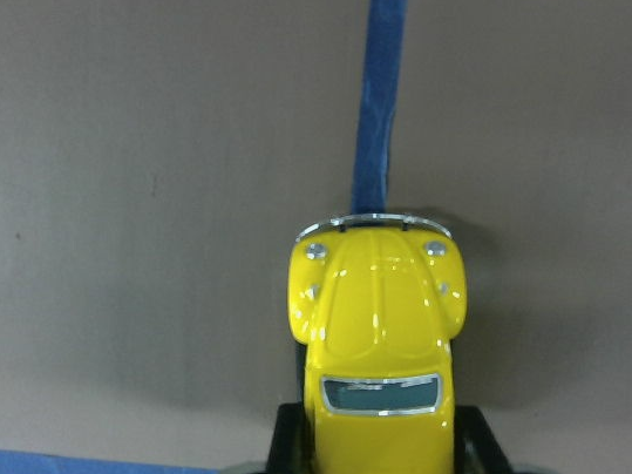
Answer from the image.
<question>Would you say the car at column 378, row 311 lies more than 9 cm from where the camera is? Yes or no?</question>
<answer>Yes.</answer>
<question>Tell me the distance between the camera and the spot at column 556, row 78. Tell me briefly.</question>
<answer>Roughly 14.9 cm from the viewpoint.</answer>
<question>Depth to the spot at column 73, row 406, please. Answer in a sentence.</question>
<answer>The camera is 16.9 cm from the spot at column 73, row 406.</answer>
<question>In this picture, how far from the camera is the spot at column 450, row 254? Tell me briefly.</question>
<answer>Somewhere near 14.4 cm.</answer>
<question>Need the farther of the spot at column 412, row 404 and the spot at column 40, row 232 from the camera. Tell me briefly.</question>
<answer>The spot at column 40, row 232 is deeper.</answer>
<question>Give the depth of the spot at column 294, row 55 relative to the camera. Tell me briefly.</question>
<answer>I'd estimate 15.0 cm.</answer>
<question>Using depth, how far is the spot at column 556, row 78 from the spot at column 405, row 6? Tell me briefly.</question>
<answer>roughly 4.7 cm</answer>
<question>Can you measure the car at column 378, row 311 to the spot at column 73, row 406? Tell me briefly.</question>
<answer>10.1 cm or so.</answer>
